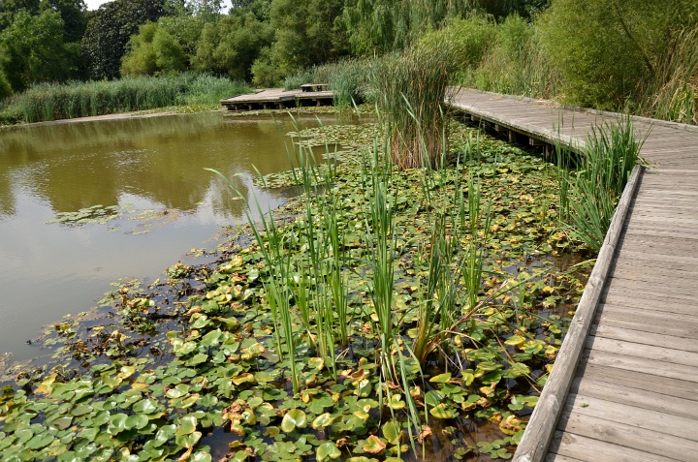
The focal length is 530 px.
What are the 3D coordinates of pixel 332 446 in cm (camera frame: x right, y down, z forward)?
(-6, 76, 186)

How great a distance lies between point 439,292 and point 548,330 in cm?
66

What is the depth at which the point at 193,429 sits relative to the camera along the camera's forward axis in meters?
1.98

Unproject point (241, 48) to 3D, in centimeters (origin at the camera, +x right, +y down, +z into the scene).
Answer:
(-457, -777, 2262)

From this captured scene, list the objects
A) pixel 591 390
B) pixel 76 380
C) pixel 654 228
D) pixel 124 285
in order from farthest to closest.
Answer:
pixel 124 285, pixel 654 228, pixel 76 380, pixel 591 390

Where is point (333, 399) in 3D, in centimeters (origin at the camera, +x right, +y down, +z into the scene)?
(-6, 68, 213)

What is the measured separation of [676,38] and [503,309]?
14.7ft

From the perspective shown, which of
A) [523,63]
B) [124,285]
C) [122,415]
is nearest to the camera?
[122,415]

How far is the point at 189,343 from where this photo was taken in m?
2.59

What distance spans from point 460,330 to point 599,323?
0.65 m

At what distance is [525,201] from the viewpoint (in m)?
4.35

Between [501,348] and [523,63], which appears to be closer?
[501,348]

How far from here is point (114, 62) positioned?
3116 centimetres

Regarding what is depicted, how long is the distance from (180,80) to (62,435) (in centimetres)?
1763

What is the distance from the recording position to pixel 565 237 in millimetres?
3570

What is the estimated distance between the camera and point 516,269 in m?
3.20

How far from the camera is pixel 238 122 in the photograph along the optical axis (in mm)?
12055

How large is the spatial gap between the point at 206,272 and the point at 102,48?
32.8 m

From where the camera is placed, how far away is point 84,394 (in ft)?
7.39

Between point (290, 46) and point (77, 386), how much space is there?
67.5ft

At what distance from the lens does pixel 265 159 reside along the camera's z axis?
7.43 meters

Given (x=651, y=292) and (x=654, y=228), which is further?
(x=654, y=228)
